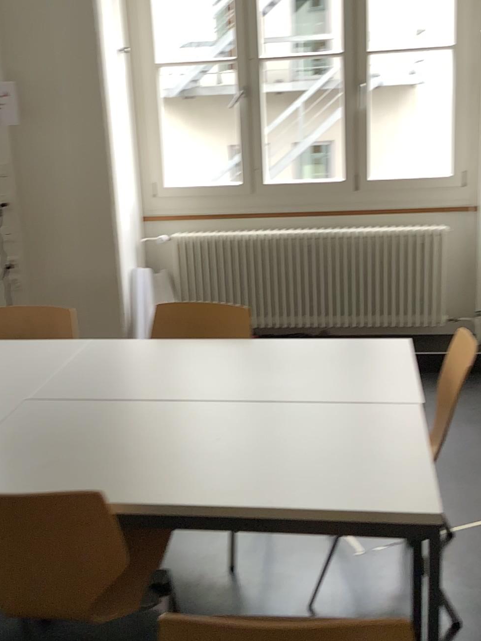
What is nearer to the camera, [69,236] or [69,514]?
[69,514]

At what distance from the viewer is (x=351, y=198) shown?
4.73 meters

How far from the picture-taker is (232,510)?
5.82 feet

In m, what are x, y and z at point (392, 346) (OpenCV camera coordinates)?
(0.51, 0.09, 2.70)

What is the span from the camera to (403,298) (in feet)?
15.4

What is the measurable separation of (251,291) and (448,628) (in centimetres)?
272

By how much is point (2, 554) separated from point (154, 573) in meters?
0.38

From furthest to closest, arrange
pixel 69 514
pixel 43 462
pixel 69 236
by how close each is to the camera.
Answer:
1. pixel 69 236
2. pixel 43 462
3. pixel 69 514

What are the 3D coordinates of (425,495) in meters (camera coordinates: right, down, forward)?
(0.42, 0.39, 1.81)

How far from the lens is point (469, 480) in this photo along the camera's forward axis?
3289mm

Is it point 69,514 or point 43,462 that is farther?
point 43,462

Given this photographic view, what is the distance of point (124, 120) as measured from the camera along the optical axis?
4474 millimetres

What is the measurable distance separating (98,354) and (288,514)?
4.12ft

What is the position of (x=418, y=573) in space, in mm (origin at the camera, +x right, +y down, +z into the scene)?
(338, 481, 1544)

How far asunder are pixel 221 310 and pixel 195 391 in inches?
28.7

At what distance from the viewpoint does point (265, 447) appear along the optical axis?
205cm

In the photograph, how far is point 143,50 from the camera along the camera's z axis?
460cm

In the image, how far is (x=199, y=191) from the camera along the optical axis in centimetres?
483

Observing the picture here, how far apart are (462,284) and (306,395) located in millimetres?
2696

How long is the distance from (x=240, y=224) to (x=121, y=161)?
83cm

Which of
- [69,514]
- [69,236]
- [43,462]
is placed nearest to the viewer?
[69,514]

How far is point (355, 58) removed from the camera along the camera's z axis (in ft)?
14.7
